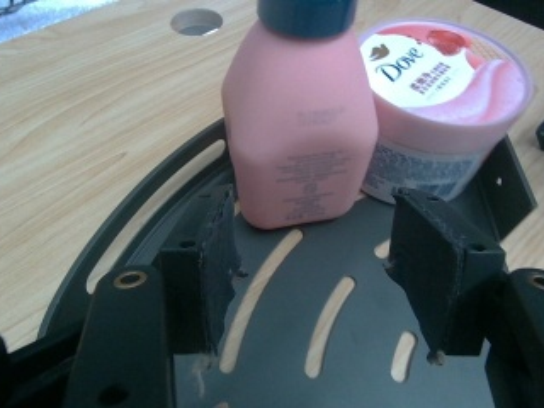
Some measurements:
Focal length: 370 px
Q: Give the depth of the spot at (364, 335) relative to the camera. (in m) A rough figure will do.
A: Roughly 0.18 m from the viewpoint.
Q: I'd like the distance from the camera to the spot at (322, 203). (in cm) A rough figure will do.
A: Depth: 20 cm.
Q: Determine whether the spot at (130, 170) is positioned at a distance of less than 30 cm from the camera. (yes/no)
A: yes
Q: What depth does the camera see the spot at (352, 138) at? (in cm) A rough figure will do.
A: 16 cm from the camera.
